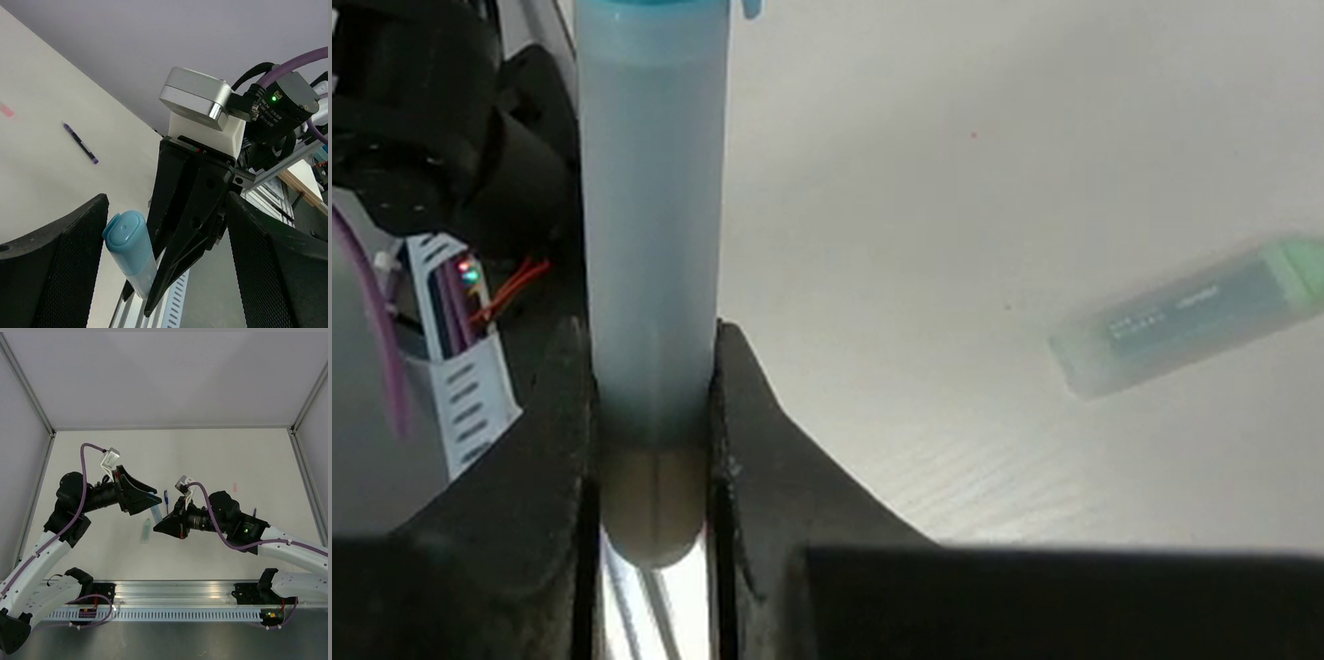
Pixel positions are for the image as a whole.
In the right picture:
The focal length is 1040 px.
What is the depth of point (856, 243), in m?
0.424
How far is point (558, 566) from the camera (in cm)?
7.1
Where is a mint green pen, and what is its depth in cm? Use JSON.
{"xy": [1213, 311], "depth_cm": 33.5}
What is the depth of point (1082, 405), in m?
0.353
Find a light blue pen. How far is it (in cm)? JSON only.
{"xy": [643, 178], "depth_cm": 9.8}
